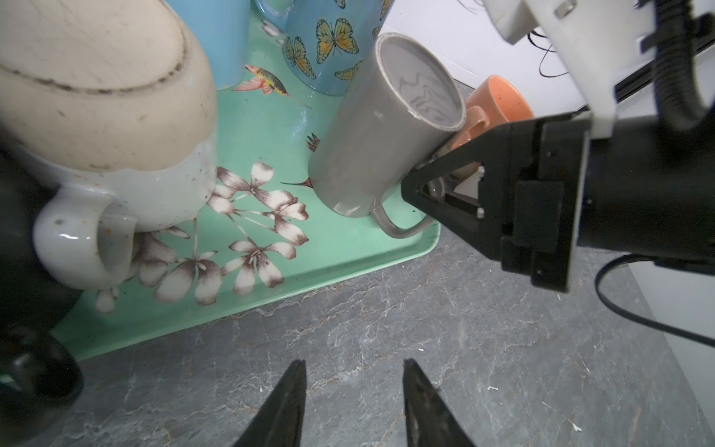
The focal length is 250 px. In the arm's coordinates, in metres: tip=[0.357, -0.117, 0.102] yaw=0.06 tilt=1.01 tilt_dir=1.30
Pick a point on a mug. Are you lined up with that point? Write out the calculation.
Mug: pixel (403, 110)
Where the gripper would land if lowered straight down: (287, 367)
Gap right in the image ≈ 0.024 m
Gap up in the image ≈ 0.124 m
Image right, in the arm's axes = (cos(yaw), sin(yaw)) = (cos(0.06), sin(0.06)) = (0.998, 0.060)
Image up, in the arm's axes = (-sin(yaw), cos(yaw)) = (-0.060, 0.998)
Move = gap right × image right + gap up × image up = 0.024 × (0.998, 0.060) + 0.124 × (-0.060, 0.998) = (0.017, 0.125) m
New position = tip + move = (0.357, -0.117) + (0.017, 0.125) = (0.374, 0.008) m
Distance to move = √(0.017² + 0.125²) = 0.126 m
Lined up (within 0.02 m)? 0.126 ≥ 0.02, so no
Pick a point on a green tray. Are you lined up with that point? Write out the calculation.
Green tray: pixel (266, 124)
Where the gripper would land if lowered straight down: (287, 367)
Gap right in the image ≈ -0.042 m
Gap up in the image ≈ 0.186 m
Image right, in the arm's axes = (cos(yaw), sin(yaw)) = (cos(0.06), sin(0.06)) = (0.998, 0.060)
Image up, in the arm's axes = (-sin(yaw), cos(yaw)) = (-0.060, 0.998)
Move = gap right × image right + gap up × image up = -0.042 × (0.998, 0.060) + 0.186 × (-0.060, 0.998) = (-0.053, 0.183) m
New position = tip + move = (0.357, -0.117) + (-0.053, 0.183) = (0.304, 0.066) m
Distance to move = √((-0.053)² + 0.183²) = 0.191 m
Lined up (within 0.02 m)? 0.191 ≥ 0.02, so no
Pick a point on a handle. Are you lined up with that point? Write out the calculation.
Handle: pixel (83, 238)
Where the gripper would land if lowered straight down: (287, 367)
Gap right in the image ≈ -0.103 m
Gap up in the image ≈ 0.046 m
Image right, in the arm's axes = (cos(yaw), sin(yaw)) = (cos(0.06), sin(0.06)) = (0.998, 0.060)
Image up, in the arm's axes = (-sin(yaw), cos(yaw)) = (-0.060, 0.998)
Move = gap right × image right + gap up × image up = -0.103 × (0.998, 0.060) + 0.046 × (-0.060, 0.998) = (-0.106, 0.040) m
New position = tip + move = (0.357, -0.117) + (-0.106, 0.040) = (0.251, -0.077) m
Distance to move = √((-0.106)² + 0.040²) = 0.113 m
Lined up (within 0.02 m)? 0.113 ≥ 0.02, so no
